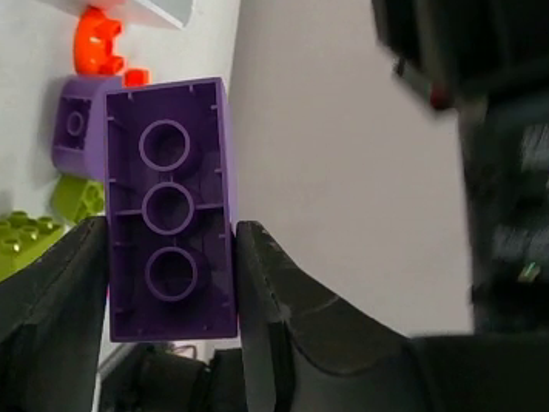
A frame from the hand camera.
How much distance separates the camera from point (153, 249) (inches)?
5.8

What depth does the camera see point (191, 185) at (inches)?
6.0

Report the depth value at point (151, 389). [inches]
22.4

Checking: how far is point (239, 2) from my camera right now (inches)?
30.0

For the log: distance between point (452, 6) and point (191, 185) (inches)?
5.2

Point (318, 30) is how far from the camera (inches)?
31.4

